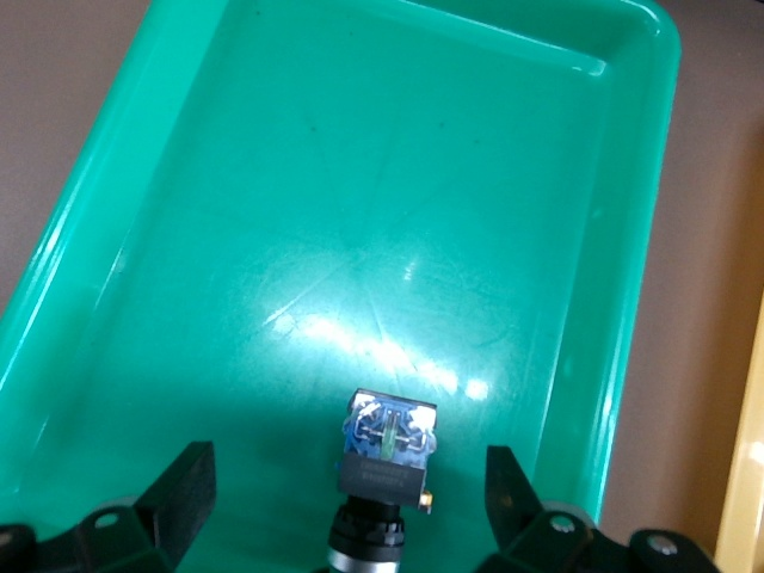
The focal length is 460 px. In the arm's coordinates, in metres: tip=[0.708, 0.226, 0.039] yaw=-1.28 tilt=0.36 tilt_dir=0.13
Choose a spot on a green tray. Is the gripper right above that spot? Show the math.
Green tray: pixel (327, 197)
Where the gripper would land: (354, 451)
Gap right in the picture ≈ -0.014 m
Gap up in the picture ≈ 0.117 m
Picture right, in the arm's axes = (cos(yaw), sin(yaw)) = (cos(-1.28), sin(-1.28)) = (0.287, -0.958)
Picture up, in the arm's axes = (-sin(yaw), cos(yaw)) = (0.958, 0.287)
Move = gap right × picture right + gap up × picture up = -0.014 × (0.287, -0.958) + 0.117 × (0.958, 0.287) = (0.108, 0.047) m
New position = tip + move = (0.708, 0.226) + (0.108, 0.047) = (0.816, 0.273) m
Distance to move = √(0.108² + 0.047²) = 0.118 m
Lined up (within 0.02 m)? 0.118 ≥ 0.02, so no
